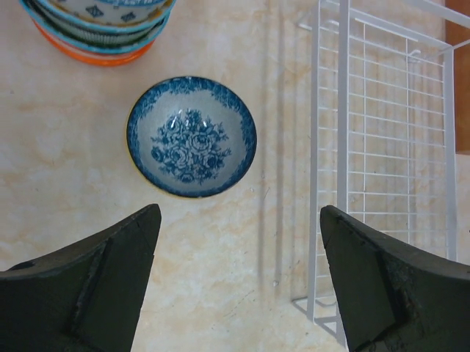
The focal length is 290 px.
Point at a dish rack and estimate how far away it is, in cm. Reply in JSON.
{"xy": [382, 166], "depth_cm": 45.8}
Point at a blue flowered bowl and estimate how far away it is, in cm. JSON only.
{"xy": [192, 131], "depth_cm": 30.6}
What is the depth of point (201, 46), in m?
0.354
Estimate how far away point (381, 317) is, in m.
0.085
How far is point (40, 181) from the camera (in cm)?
28.7
